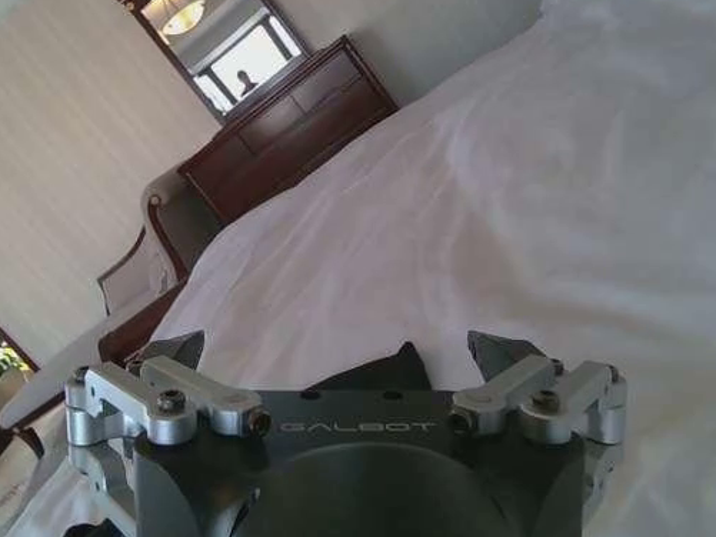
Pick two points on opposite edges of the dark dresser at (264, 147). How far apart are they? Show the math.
True size ≈ 113.0 cm
Endpoints: (201, 194), (370, 70)
Size in pixels = √((370 - 201)² + (194 - 70)²) = 210 px
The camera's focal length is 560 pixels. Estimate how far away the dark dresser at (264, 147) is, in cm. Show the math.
Depth = focal length × true size / size in pixels = 560 × 113.0 / 210 = 301.3 cm
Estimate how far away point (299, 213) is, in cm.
102.7
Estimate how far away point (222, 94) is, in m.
3.36
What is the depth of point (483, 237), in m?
0.48
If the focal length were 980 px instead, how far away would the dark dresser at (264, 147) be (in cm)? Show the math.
Depth = focal length × true size / size in pixels = 980 × 113.0 / 210 = 527.3 cm
